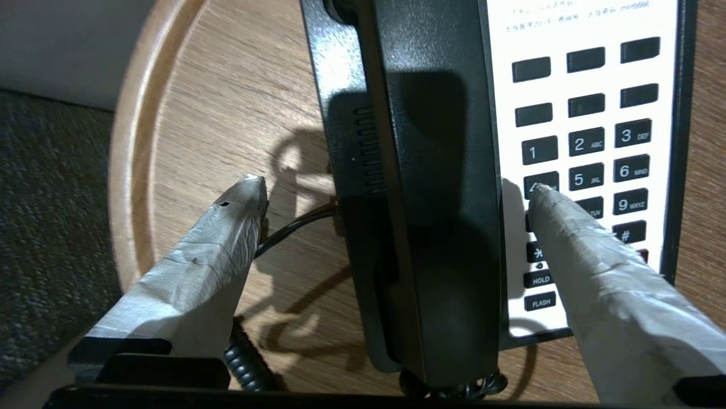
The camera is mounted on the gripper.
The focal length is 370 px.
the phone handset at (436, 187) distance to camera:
115 millimeters
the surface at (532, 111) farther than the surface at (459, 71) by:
37 millimeters
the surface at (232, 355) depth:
193 millimeters
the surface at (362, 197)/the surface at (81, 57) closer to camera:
the surface at (362, 197)
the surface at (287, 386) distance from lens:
210 millimeters
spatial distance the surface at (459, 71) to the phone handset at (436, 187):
34 millimeters
